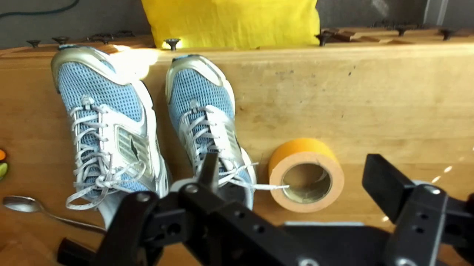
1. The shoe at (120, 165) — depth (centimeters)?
It's 33.8cm away.
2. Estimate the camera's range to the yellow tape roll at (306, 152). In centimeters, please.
Approximately 41.3cm.
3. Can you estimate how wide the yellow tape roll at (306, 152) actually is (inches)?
4.5in wide.
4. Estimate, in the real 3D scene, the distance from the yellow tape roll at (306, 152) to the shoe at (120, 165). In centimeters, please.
Approximately 26.1cm.
